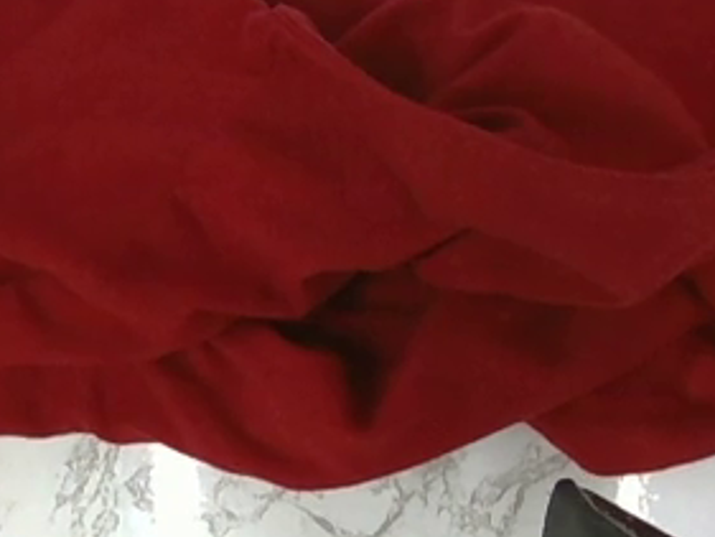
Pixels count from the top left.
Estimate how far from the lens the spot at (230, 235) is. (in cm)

28.2

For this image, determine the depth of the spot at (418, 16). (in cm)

28.2

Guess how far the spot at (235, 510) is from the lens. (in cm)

30.9

